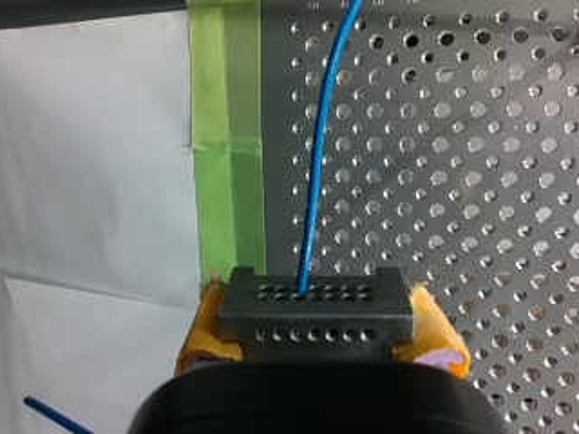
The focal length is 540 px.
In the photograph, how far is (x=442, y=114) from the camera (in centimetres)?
32.3

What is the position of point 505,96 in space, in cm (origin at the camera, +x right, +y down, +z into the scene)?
(12.3, -6.9, 31.0)

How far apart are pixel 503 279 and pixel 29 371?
39.8 centimetres

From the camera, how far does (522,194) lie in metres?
0.32

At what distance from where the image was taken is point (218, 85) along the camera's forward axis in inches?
14.34

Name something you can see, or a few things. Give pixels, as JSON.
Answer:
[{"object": "cable", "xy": [315, 181]}, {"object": "rigid connector", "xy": [315, 313]}]

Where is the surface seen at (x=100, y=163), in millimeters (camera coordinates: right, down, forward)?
(-139, -39, 407)

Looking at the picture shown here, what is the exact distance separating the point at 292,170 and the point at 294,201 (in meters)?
0.02

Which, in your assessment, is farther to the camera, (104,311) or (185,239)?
(104,311)

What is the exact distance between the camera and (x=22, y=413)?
19.55 inches

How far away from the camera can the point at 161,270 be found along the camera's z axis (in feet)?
1.32

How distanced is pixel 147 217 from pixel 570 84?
0.29 metres

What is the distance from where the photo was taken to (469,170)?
32.3cm

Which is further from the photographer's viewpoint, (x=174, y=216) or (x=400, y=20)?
(x=174, y=216)

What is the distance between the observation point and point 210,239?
1.264ft

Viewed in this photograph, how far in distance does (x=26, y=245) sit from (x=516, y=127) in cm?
38.0

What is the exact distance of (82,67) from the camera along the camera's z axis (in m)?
0.40

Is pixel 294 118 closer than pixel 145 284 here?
Yes
